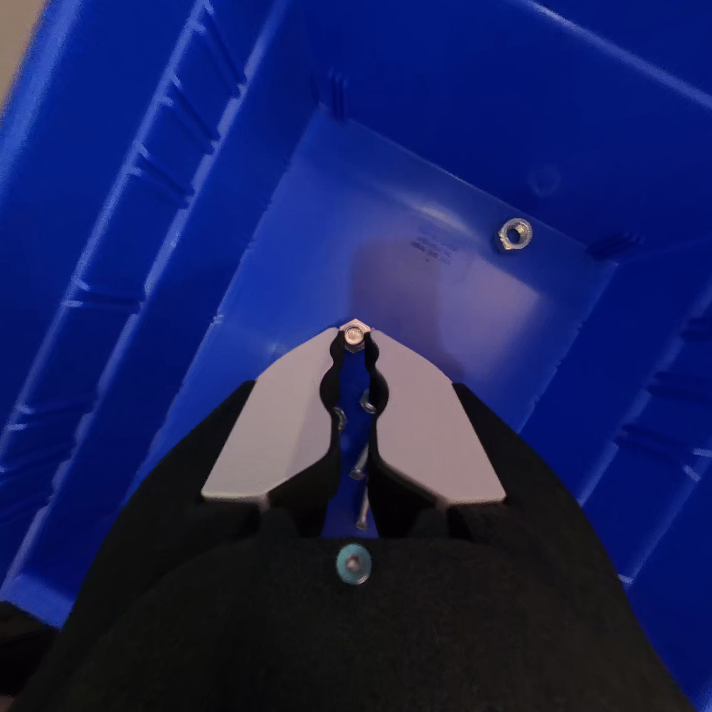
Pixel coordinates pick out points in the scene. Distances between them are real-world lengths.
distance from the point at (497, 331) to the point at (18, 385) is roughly 0.201 metres
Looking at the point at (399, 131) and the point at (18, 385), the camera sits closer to the point at (18, 385).
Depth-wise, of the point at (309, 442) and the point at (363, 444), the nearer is the point at (309, 442).
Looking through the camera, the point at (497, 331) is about 0.166 metres away.
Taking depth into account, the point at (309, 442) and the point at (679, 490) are 0.117 metres apart.
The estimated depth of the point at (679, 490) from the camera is 0.094 metres.
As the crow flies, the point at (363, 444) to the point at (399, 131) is 0.168 metres.
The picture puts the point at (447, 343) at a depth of 0.168 metres.
